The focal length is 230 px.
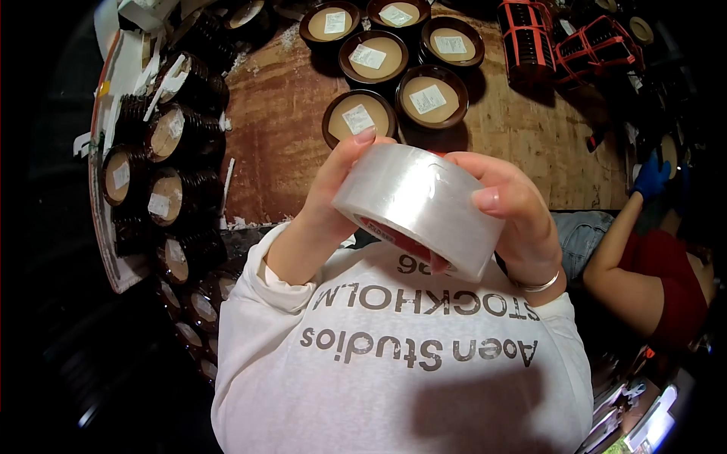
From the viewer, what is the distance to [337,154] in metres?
0.152

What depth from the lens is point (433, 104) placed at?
17.10 inches

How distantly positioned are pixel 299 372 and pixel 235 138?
658 mm

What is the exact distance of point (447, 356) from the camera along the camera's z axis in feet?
0.511

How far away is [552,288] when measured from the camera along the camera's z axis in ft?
0.753

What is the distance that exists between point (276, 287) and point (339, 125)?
1.168 feet

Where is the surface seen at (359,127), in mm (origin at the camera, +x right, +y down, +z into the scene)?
(-32, -211, 451)

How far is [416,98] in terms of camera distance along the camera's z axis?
0.431 metres

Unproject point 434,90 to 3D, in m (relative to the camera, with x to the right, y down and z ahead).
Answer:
(0.127, -0.297, 0.424)

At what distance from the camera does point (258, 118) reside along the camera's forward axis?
0.545 metres

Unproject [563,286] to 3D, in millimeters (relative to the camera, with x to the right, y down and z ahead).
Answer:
(257, 78, 232)

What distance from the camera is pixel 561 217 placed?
493 millimetres

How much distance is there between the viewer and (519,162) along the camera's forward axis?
1.745ft

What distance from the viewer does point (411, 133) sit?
1.766 feet

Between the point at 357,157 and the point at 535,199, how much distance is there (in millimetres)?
111
